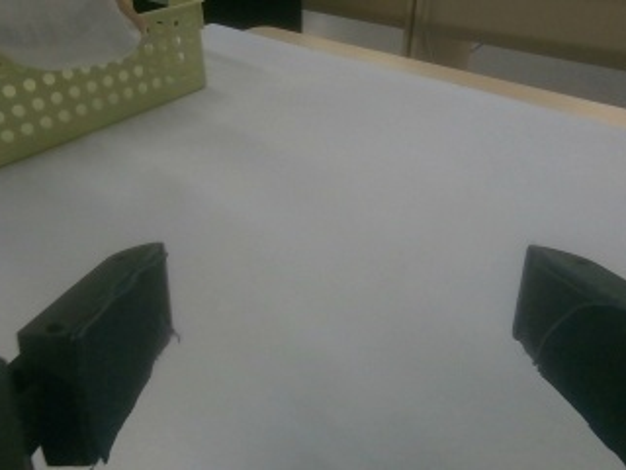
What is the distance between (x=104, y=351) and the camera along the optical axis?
0.067 meters

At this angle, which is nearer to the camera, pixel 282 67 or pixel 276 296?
pixel 276 296

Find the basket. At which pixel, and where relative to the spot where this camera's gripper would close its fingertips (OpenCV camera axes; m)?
(36, 108), offset (-0.225, -0.109, 0.216)

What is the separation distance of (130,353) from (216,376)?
119 mm

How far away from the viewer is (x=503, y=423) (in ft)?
0.556

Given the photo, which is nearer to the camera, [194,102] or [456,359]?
[456,359]

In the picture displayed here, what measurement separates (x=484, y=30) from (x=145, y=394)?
1.729m

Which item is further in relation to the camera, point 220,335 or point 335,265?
point 335,265

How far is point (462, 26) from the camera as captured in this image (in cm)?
158.4

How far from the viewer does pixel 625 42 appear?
130.8 cm

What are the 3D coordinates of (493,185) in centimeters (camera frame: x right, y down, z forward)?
(12.4, -3.4, 29.5)

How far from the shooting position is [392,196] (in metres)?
0.286

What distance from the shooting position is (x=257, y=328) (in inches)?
8.13

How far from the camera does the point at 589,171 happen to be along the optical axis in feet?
1.008

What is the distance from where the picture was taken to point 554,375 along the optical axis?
0.270 feet

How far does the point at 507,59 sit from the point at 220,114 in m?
1.718

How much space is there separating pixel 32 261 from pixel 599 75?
1928mm

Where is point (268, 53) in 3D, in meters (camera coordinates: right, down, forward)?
(-0.054, -0.221, 0.516)
